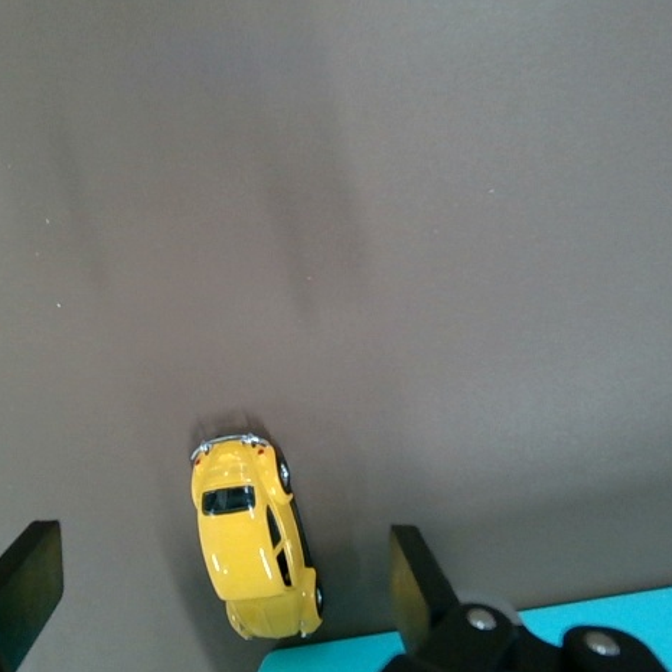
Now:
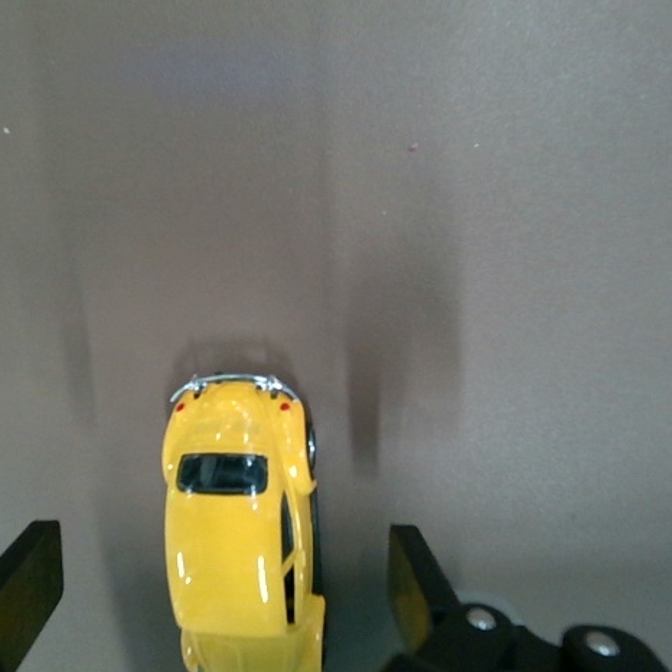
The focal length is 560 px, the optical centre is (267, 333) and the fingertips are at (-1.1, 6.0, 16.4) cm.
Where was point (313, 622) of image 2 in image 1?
[307, 585]
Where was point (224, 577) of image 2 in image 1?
[241, 565]
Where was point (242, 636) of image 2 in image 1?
[258, 597]
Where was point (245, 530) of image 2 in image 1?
[248, 533]
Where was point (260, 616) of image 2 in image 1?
[268, 585]
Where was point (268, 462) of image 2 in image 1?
[255, 488]
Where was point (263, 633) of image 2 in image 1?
[270, 593]
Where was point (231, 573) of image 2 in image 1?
[245, 562]
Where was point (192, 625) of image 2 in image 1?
[230, 597]
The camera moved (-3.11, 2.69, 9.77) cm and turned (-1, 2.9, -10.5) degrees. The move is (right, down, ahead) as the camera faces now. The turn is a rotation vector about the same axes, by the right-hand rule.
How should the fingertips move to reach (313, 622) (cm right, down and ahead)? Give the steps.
Match in image 1: (307, 585)
Lens distortion: small
Corrected for the turn = (307, 585) rotated by (1, -2.9, 10.5) degrees = (233, 574)
Shift in x = 233 − 313 = -80 px
Pixels from centre = 233 − 267 = -34 px
Depth = (focal length × move right − pixels from centre × move ahead) / shift = (560 × (-3.11) − (-34) × 9.77) / (-80) = (-1741.6 − (-332.18)) / (-80) = -1409.42 / (-80) = 17.6 cm
Right of the camera = (x − centre x) × depth / focal length = (313 − 267) × 17.6 / 560 = 1.4 cm
Down from the camera = (y − centre y) × depth / focal length = (622 − 333) × 17.6 / 560 = 9.1 cm
From the fingertips = (right, down, depth) − fingertips = (1.4, 9.1, 17.6) − (-1.1, 6.0, 16.4) = (2.5, 3.1, 1.2) cm
Is that point where the fingertips would close? no
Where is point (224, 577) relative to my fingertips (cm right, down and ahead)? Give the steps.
Match in image 1: (241, 565)
Lens distortion: small
Corrected for the turn = (241, 565) rotated by (1, -2.9, 10.5) degrees = (172, 544)
Shift in x = 172 − 224 = -52 px
Pixels from centre = 172 − 267 = -95 px
Depth = (focal length × move right − pixels from centre × move ahead) / shift = (560 × (-3.11) − (-95) × 9.77) / (-52) = (-1741.6 − (-928.15)) / (-52) = -813.45 / (-52) = 15.6 cm
Right of the camera = (x − centre x) × depth / focal length = (224 − 267) × 15.6 / 560 = -1.2 cm
Down from the camera = (y − centre y) × depth / focal length = (577 − 333) × 15.6 / 560 = 6.8 cm
From the fingertips = (right, down, depth) − fingertips = (-1.2, 6.8, 15.6) − (-1.1, 6.0, 16.4) = (-0.1, 0.8, -0.8) cm
Is that point where the fingertips would close? yes
